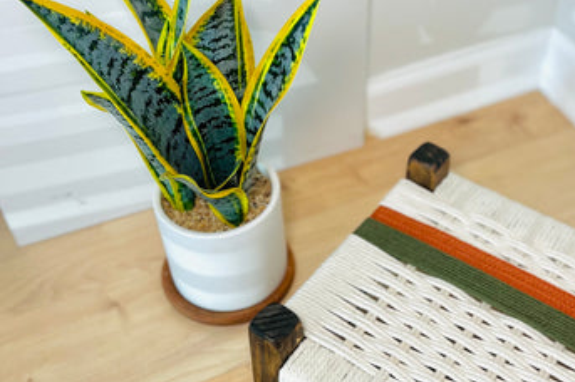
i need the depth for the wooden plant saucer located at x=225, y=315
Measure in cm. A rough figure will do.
125

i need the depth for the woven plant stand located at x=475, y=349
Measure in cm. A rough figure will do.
111

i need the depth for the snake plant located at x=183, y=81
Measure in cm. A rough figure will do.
109

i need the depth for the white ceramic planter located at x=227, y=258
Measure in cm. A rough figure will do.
117

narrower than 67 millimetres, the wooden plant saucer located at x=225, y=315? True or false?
false

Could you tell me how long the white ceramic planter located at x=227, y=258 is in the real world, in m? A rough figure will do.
0.12

